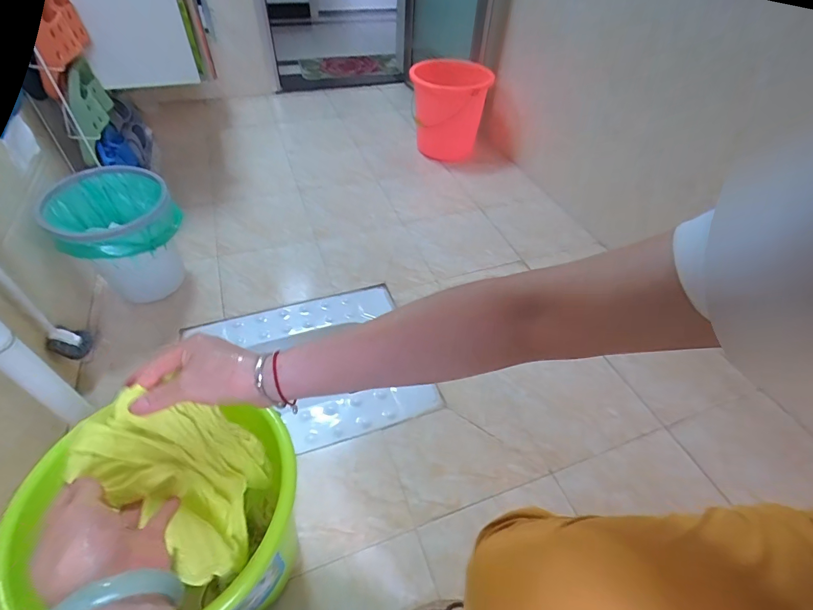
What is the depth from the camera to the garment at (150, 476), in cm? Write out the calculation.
Edges: (86, 420), (247, 560)
Physical size parallel to the image plane ≈ 22.4 cm
Apparent size = √((247 - 86)² + (560 - 420)²) = 213 px
Focal length ≈ 400 px
Depth = focal length × physical size / apparent size = 400 × 22.4 / 213 = 42.1 cm
